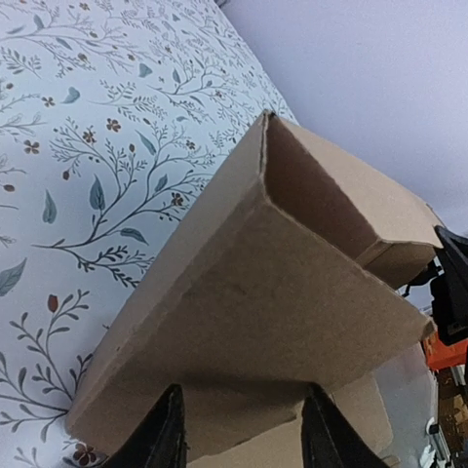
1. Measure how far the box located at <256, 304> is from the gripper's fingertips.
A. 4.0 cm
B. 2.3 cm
A
